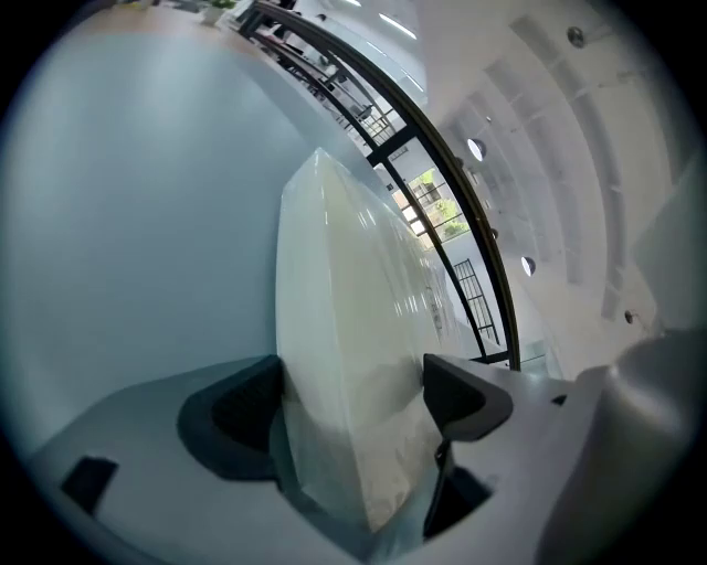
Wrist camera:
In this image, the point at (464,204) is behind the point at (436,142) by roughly 3.1 in.
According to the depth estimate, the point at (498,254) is 21.9 in from the camera.
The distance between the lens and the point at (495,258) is 22.3 in.
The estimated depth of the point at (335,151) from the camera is 12.4 in.
